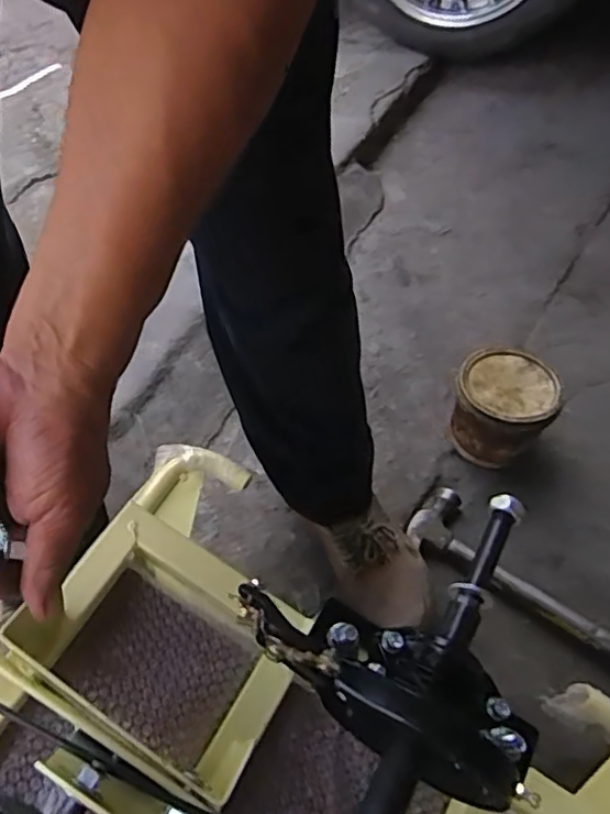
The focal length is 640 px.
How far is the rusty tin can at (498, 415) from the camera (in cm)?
84.3
